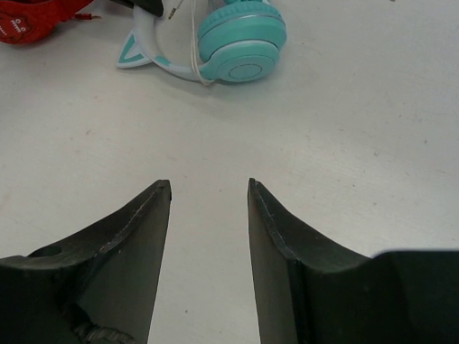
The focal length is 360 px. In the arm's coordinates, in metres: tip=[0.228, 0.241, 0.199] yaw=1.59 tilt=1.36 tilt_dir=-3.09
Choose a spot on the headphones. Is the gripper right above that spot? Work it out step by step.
Headphones: at (236, 46)
Going straight down, the gripper lands at: (248, 261)
Gap right in the picture ≈ 0.000 m
Gap up in the picture ≈ 0.178 m
Picture right, in the arm's axes = (cos(yaw), sin(yaw)) = (cos(1.59), sin(1.59)) = (-0.019, 1.000)
Picture up, in the arm's axes = (-sin(yaw), cos(yaw)) = (-1.000, -0.019)
Move = gap right × picture right + gap up × picture up = 0.000 × (-0.019, 1.000) + 0.178 × (-1.000, -0.019) = (-0.178, -0.003) m
Goal = tip + move = (0.228, 0.241) + (-0.178, -0.003) = (0.050, 0.238) m
Distance to move = √((-0.178)² + (-0.003)²) = 0.178 m
Lined up (within 0.02 m)? 0.178 ≥ 0.02, so no
